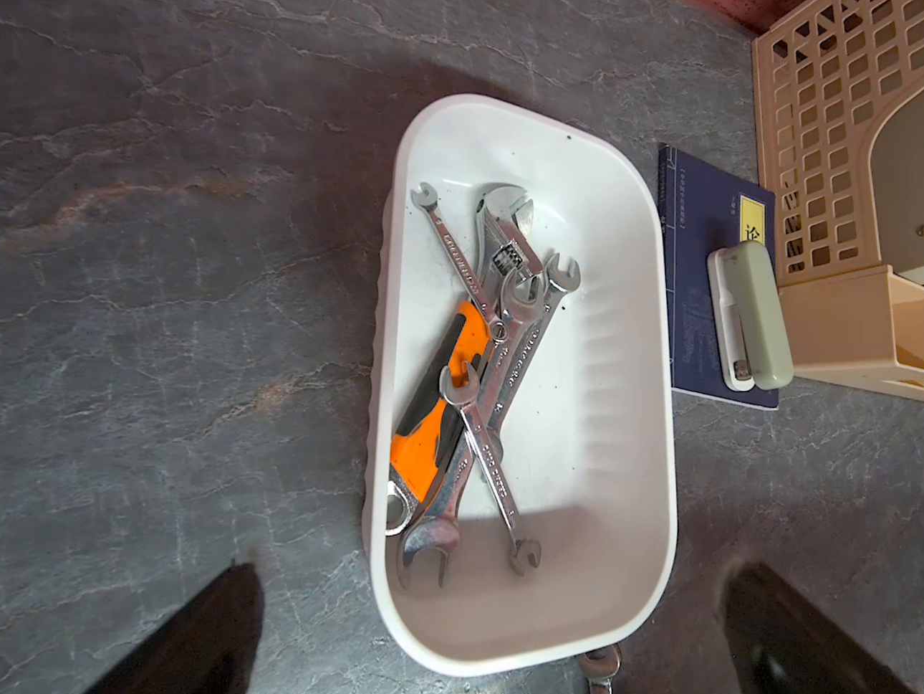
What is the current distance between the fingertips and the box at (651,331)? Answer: 8.4 in.
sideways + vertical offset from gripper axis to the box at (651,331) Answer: 3.7 in to the right / 2.0 in down.
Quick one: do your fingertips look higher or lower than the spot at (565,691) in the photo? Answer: Higher.
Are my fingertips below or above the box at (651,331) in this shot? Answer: Below.
